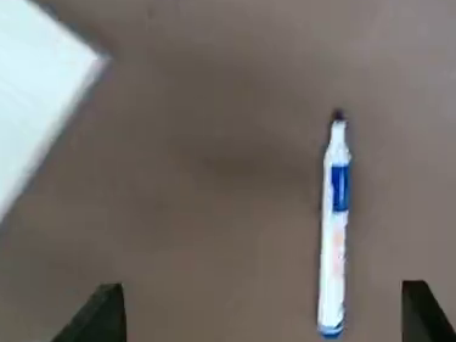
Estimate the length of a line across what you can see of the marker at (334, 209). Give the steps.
Physical size ≈ 13.4 cm
Opposite edges: (330, 337), (338, 111)
Apparent size = √((338 - 330)² + (337 - 111)²) = 226 px
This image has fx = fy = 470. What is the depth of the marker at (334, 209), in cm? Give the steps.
Depth = focal length · physical size / apparent size = 470 · 13.4 / 226 = 27.9 cm
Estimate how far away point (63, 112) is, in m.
0.284
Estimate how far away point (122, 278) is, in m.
0.300
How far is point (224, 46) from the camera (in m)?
0.274
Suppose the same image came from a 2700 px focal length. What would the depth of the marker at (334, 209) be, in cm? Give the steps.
Depth = focal length · physical size / apparent size = 2700 · 13.4 / 226 = 160.1 cm
